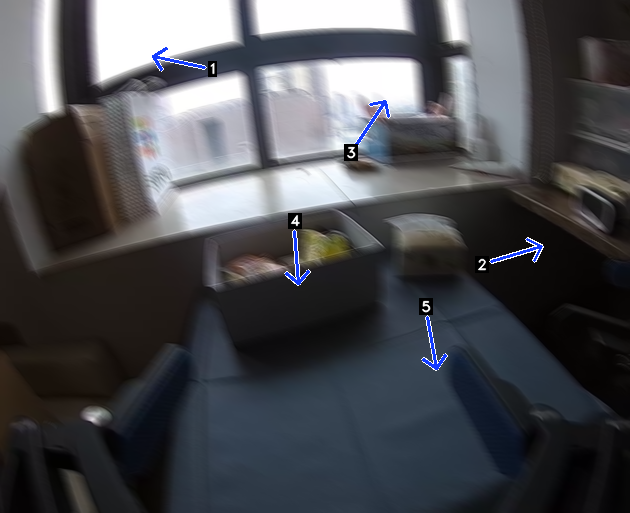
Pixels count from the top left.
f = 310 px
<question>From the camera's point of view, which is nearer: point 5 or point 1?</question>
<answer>point 5</answer>
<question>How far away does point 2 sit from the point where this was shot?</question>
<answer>approximately 84.5 cm</answer>
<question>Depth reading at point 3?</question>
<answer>approximately 115.5 cm</answer>
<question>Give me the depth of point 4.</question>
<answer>approximately 49.9 cm</answer>
